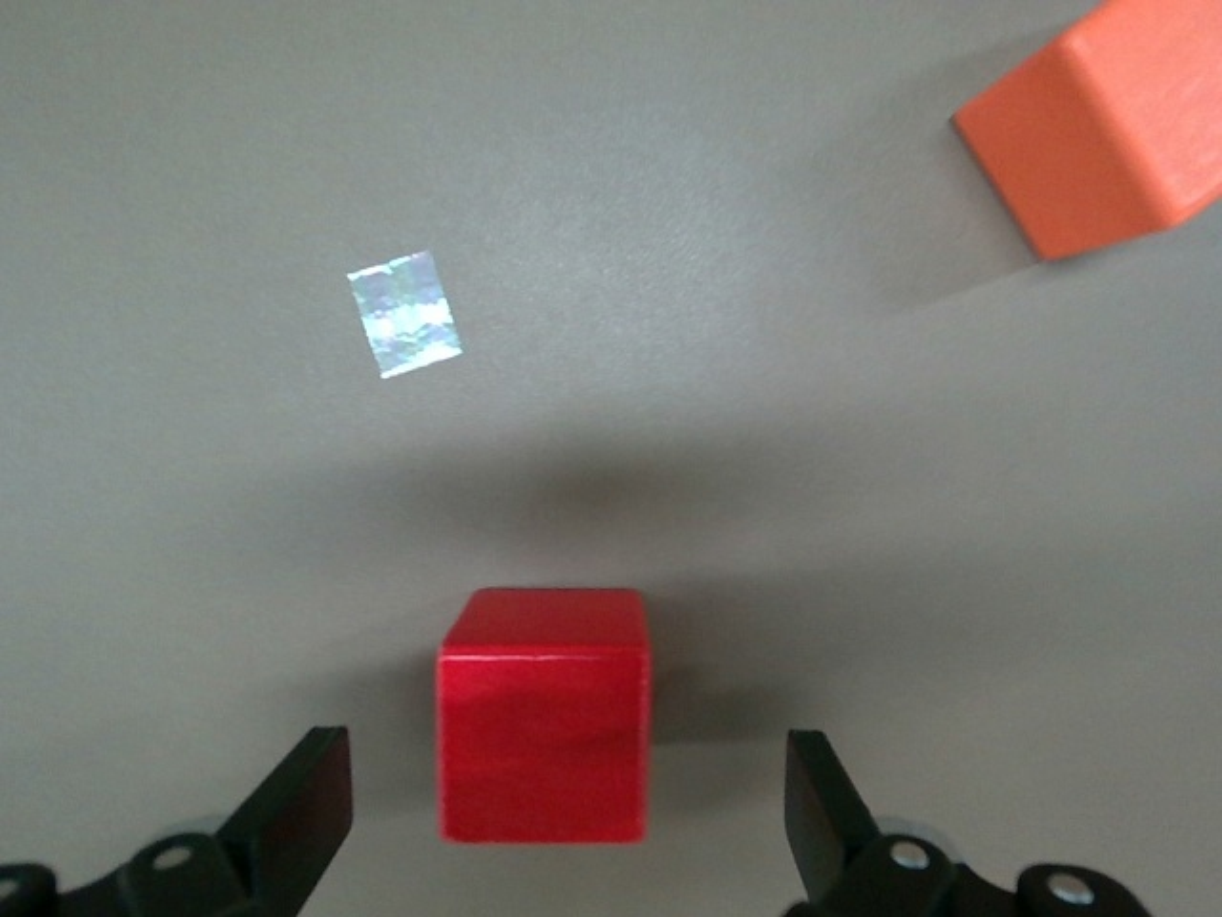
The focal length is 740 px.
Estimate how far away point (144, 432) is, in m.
0.198
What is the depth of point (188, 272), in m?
0.193
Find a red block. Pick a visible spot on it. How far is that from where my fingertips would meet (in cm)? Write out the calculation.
Where the fingertips would meet: pixel (570, 746), depth ≈ 16.4 cm
Red block: pixel (541, 667), depth ≈ 15.8 cm
Forward = object depth - fingertip depth = 15.8 - 16.4 = -0.6 cm
Right of the fingertips ≈ -0.6 cm
Down from the fingertips ≈ -1.9 cm
Total distance = √(forward² + right² + down²) = √((-0.6)² + (-0.6)² + (-1.9)²) = 2.1 cm
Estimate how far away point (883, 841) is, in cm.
10.8
